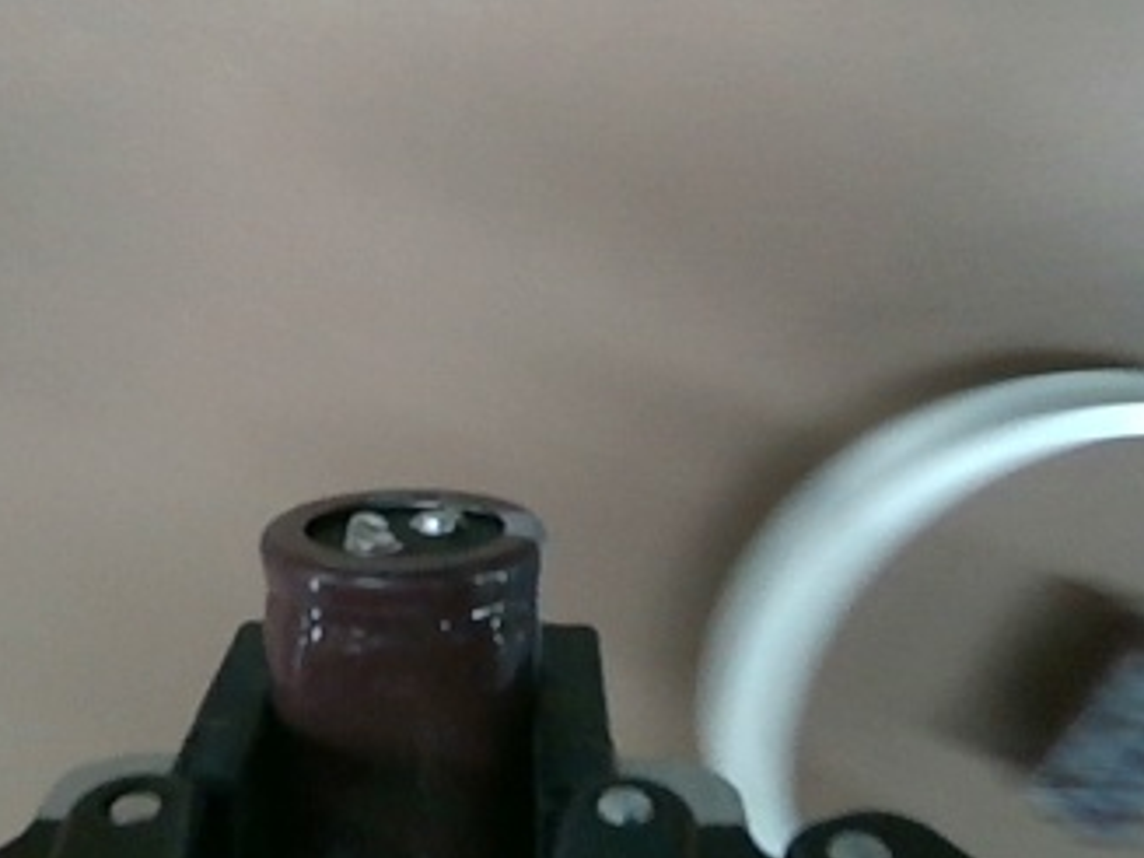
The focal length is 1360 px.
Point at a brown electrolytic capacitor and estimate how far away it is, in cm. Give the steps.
Position in the image: (404, 590)
Edges: (295, 775), (530, 775)
Apparent span = 530 - 295 = 235 px
True span: about 2.3 cm
Depth = focal length * true span / apparent span = 1360 * 2.3 / 235 = 13.3 cm
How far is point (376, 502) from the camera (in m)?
0.148
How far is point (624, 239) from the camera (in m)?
0.291
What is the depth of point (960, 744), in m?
0.318
